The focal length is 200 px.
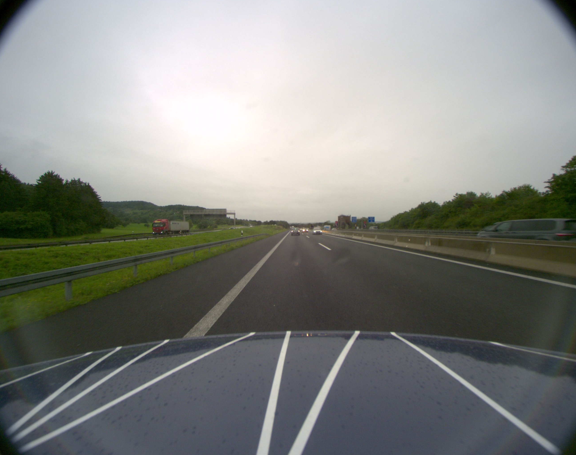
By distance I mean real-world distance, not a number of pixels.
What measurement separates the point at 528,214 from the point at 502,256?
5158 cm

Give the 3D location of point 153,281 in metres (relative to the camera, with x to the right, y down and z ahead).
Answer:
(-4.62, 1.85, 6.98)

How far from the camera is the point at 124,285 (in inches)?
238

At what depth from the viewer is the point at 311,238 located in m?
30.0

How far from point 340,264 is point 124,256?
11.2 metres

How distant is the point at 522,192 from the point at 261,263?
2842 inches

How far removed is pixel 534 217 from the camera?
1546 inches

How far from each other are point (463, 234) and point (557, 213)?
77.1ft

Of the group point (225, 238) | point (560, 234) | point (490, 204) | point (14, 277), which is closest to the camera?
point (14, 277)

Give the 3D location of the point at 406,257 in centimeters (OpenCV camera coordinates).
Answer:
(584, 151, 995)

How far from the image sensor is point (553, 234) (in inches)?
392

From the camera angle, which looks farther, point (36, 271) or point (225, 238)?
point (225, 238)

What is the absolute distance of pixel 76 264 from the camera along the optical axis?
8.53 metres

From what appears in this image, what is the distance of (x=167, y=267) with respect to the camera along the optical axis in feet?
27.7

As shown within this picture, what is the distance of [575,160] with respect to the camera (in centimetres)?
3547

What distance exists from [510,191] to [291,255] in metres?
68.1

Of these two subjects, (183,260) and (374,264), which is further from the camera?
(183,260)

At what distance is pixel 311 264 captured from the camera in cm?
899

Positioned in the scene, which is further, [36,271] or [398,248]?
[398,248]

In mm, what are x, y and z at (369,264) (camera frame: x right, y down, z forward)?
(3496, 1585, 8602)

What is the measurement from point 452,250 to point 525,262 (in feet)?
9.82

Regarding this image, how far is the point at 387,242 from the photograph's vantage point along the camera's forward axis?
15.9m

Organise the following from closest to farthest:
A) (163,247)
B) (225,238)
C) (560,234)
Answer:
(560,234) < (163,247) < (225,238)
